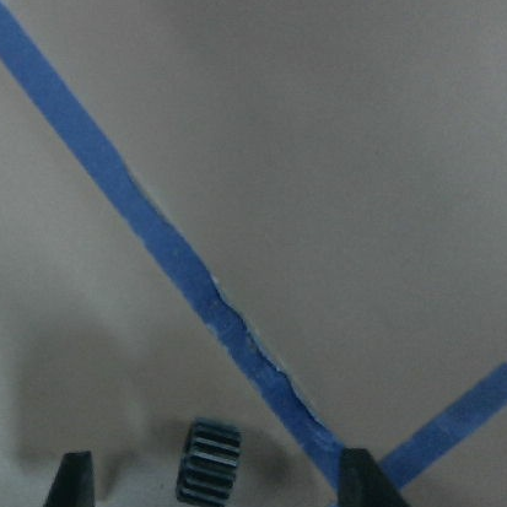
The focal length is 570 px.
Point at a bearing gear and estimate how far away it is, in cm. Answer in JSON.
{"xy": [209, 462], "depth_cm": 14.8}
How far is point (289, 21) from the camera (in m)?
0.154
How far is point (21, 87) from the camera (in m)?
0.153
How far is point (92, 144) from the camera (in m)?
0.154
